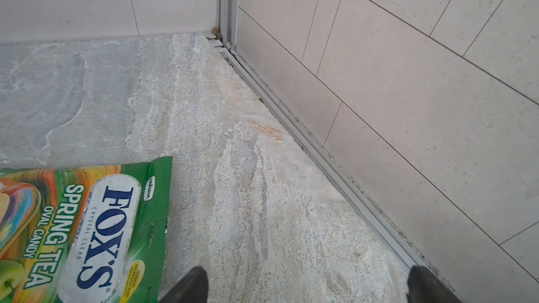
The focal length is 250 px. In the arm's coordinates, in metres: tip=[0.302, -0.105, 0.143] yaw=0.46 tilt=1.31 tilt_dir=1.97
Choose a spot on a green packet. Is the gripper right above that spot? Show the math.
Green packet: pixel (67, 230)
Where the gripper would land: below the image
Gap right in the image ≈ -0.161 m
Gap up in the image ≈ 0.062 m
Image right, in the arm's axes = (cos(yaw), sin(yaw)) = (cos(0.46), sin(0.46)) = (0.896, 0.444)
Image up, in the arm's axes = (-sin(yaw), cos(yaw)) = (-0.444, 0.896)
Move = gap right * image right + gap up * image up = -0.161 * (0.896, 0.444) + 0.062 * (-0.444, 0.896) = (-0.172, -0.016) m
New position = tip + move = (0.302, -0.105) + (-0.172, -0.016) = (0.130, -0.121) m
Length of the move = sqrt((-0.172)^2 + (-0.016)^2) = 0.173 m
Lined up (within 0.02 m)? 0.173 >= 0.02, so no
